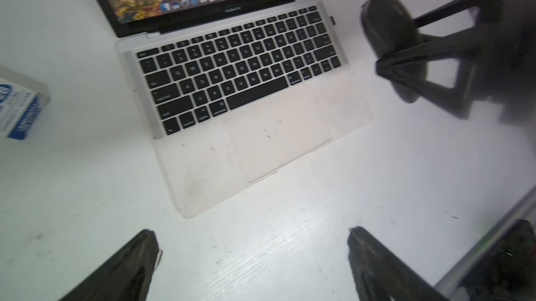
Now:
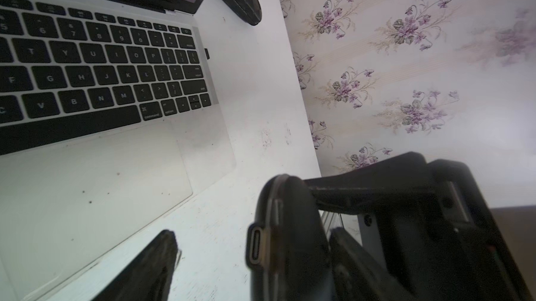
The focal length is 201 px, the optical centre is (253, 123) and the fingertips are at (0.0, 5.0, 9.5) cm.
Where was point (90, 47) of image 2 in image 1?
[256, 44]
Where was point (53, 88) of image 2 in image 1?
[244, 73]
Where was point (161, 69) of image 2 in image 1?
[297, 46]
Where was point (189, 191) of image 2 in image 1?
[328, 137]
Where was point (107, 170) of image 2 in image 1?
[274, 118]
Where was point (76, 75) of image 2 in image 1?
[252, 63]
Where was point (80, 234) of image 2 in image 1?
[266, 153]
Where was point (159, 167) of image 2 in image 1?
[305, 117]
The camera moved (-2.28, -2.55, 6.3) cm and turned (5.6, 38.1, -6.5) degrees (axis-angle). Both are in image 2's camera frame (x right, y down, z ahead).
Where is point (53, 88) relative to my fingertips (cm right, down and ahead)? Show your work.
Match in image 1: (244, 73)
Lens distortion: small
With the camera's turn undone = (244, 73) rotated by (-5.6, -38.1, 6.5) degrees = (90, 72)
Parallax in x = 90 - 53 = 37 px
Pixels from centre = 90 - 253 = -163 px
Depth = (focal length × move right - pixels from centre × move ahead) / parallax = (201 × (-2.28) - (-163) × 6.3) / 37 = (-458.28 - (-1026.9)) / 37 = 568.62 / 37 = 15.4 cm
Right of the camera ≈ -15.4 cm
Down from the camera ≈ -2.5 cm
From the fingertips = (right, down, depth) - fingertips = (-15.4, -2.5, 15.4) - (0.0, 5.0, 9.5) = (-15.4, -7.5, 5.9) cm
Would closing now pinch that exact spot? no
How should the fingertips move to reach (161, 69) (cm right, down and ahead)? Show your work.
Match in image 1: (297, 46)
Lens distortion: small
With the camera's turn undone = (297, 46) rotated by (-5.6, -38.1, 6.5) degrees = (165, 62)
Parallax in y = 62 - 69 = -7 px, too small to triangulate
Estimated depth ≈ 22.9 cm
Right of the camera ≈ -10.6 cm
Down from the camera ≈ -5.8 cm
From the fingertips = (right, down, depth) - fingertips = (-10.6, -5.8, 22.9) - (0.0, 5.0, 9.5) = (-10.6, -10.8, 13.4) cm
Would closing now pinch that exact spot? no
